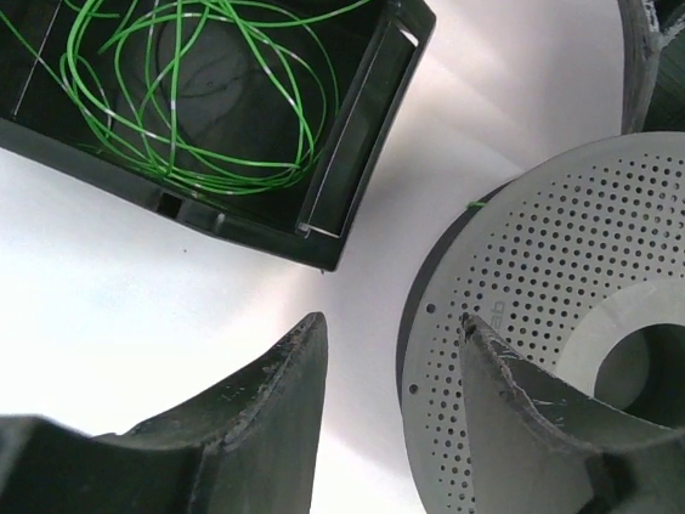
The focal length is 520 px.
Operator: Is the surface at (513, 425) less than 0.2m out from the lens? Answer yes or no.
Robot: Yes.
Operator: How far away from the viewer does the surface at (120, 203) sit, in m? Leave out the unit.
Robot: 0.26
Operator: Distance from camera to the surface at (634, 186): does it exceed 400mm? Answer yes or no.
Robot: No.
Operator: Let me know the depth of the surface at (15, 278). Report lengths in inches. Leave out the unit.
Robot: 10
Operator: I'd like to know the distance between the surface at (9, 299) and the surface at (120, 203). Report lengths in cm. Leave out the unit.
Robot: 7
